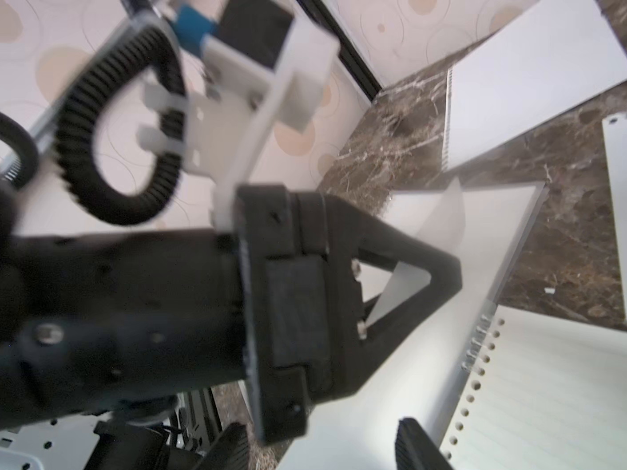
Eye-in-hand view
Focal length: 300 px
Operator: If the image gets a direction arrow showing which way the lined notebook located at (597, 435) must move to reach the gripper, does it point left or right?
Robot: left
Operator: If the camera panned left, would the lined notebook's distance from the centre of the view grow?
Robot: yes
